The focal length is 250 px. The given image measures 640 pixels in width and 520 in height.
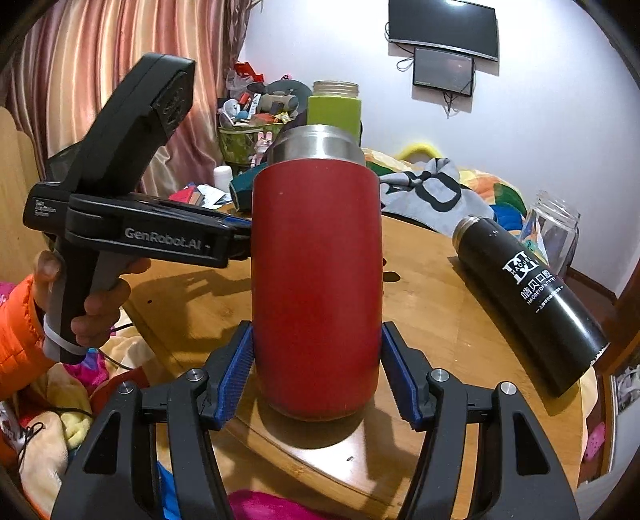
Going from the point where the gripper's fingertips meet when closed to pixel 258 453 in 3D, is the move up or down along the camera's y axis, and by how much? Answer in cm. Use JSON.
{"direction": "down", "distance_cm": 6.4}

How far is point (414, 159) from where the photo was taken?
1.541 metres

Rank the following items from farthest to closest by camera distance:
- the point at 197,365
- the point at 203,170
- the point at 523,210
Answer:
the point at 203,170, the point at 523,210, the point at 197,365

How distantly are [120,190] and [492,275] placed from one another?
290 millimetres

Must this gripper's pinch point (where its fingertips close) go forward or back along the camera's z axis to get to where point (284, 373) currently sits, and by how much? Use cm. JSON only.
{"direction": "back", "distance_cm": 3.4}

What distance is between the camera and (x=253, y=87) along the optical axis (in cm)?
165.7

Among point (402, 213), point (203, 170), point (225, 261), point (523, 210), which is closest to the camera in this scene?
point (225, 261)

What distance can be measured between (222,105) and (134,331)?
204.7cm

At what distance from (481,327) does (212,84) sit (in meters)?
2.292

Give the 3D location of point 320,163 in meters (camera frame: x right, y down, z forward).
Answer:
(0.002, -0.039, 0.089)

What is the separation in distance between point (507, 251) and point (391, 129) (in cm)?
170.4

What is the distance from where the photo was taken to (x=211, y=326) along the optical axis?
17.0 centimetres

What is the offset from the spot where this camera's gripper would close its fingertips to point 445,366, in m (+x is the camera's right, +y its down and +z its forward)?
(0.091, 0.034, 0.017)

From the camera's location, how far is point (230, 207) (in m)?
0.364

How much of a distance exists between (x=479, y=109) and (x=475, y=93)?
0.114m

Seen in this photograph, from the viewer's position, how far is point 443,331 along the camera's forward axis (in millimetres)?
173

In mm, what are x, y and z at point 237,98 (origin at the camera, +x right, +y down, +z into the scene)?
(-653, -1433, 1690)

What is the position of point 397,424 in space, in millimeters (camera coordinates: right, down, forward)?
(47, 90, 114)

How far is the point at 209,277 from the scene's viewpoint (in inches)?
8.61

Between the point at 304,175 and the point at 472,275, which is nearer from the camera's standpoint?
the point at 304,175

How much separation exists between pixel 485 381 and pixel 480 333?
4.9 cm

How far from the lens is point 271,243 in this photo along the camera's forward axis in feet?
0.313

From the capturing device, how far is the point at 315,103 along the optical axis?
0.230 m

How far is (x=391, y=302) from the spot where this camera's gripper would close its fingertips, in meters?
0.097

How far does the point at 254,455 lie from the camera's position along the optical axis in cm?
14.9

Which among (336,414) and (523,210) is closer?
(336,414)

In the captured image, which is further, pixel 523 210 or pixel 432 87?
pixel 432 87
